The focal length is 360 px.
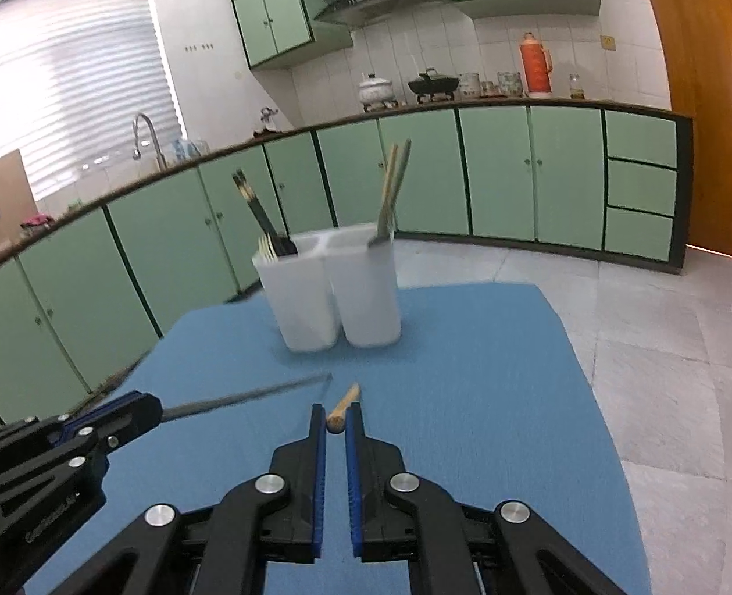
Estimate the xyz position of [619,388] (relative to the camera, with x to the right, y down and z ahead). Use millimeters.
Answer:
(774, 255, 854)

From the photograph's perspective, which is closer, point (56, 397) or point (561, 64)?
point (56, 397)

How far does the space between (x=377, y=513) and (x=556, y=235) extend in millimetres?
1857

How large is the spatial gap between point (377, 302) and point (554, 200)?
1547 mm

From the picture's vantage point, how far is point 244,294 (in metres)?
1.841

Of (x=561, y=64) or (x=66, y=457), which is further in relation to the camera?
(x=561, y=64)

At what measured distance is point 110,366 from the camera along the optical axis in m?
1.239

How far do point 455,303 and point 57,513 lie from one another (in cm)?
45.7

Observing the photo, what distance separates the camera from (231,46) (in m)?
1.996

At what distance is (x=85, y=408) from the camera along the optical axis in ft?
3.705

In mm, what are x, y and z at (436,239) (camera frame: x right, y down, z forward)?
(416, -341, 2048)

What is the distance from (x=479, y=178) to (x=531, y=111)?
0.460 meters

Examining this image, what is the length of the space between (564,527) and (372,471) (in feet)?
0.680

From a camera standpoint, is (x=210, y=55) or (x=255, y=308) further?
(x=210, y=55)

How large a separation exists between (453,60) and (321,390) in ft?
7.556

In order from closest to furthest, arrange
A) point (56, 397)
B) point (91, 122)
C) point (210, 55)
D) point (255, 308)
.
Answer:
1. point (255, 308)
2. point (56, 397)
3. point (91, 122)
4. point (210, 55)

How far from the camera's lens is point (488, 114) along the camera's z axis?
1496 mm

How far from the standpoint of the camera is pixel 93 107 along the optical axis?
1352 millimetres

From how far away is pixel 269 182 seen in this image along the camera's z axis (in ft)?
6.128

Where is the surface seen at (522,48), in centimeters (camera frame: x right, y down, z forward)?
(77.8, -120.0, 128.5)

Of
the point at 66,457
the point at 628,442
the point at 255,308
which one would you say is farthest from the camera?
the point at 628,442

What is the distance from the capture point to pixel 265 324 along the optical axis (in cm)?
49.9

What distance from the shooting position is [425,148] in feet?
5.846
